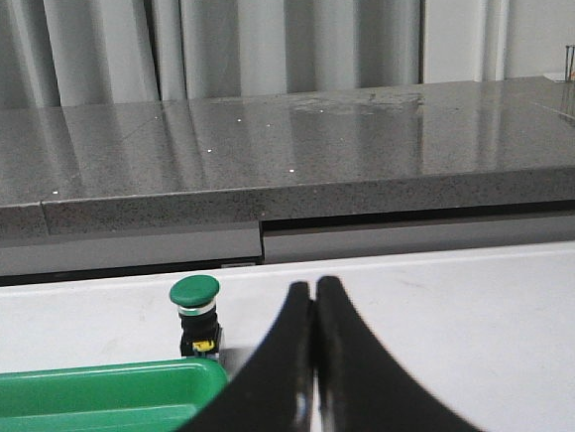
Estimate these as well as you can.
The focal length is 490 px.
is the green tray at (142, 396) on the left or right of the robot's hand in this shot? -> Left
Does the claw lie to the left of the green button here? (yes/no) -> No
